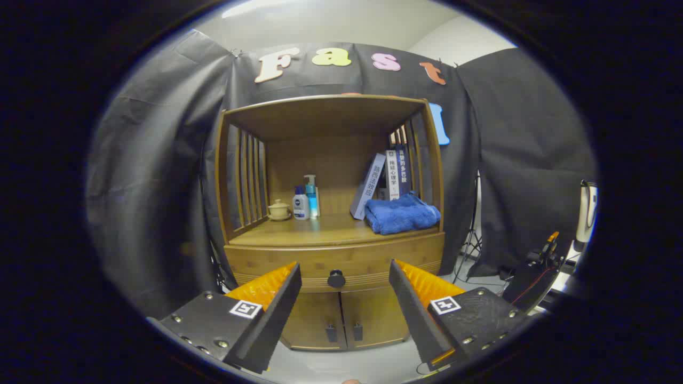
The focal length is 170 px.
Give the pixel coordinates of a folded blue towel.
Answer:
[401, 213]

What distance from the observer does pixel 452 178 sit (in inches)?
34.35

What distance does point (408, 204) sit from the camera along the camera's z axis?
1.531 feet

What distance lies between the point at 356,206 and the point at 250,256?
0.384 metres

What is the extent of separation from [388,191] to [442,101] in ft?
2.948

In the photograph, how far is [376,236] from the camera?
1.269 feet

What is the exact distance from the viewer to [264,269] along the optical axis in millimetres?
342

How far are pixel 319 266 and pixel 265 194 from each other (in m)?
0.438

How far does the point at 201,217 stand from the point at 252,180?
0.377 metres

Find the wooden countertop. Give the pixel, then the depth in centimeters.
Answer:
(320, 230), 46.6 centimeters

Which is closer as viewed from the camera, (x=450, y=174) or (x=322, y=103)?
(x=322, y=103)

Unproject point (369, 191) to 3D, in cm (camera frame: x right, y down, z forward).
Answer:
(7.7, -2.8, 56.1)

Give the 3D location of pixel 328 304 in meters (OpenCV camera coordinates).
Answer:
(-0.045, 0.316, 0.376)

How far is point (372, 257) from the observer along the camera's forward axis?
36.2 centimetres

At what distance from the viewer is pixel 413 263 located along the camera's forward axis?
0.373m

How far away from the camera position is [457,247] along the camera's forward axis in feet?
3.495

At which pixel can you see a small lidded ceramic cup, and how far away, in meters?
(278, 209), 0.596 meters

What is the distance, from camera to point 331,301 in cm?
37.5

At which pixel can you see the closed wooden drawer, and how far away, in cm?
(299, 258), 34.8 cm

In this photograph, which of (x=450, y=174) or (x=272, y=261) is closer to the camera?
(x=272, y=261)

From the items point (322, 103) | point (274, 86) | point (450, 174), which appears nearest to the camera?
point (322, 103)
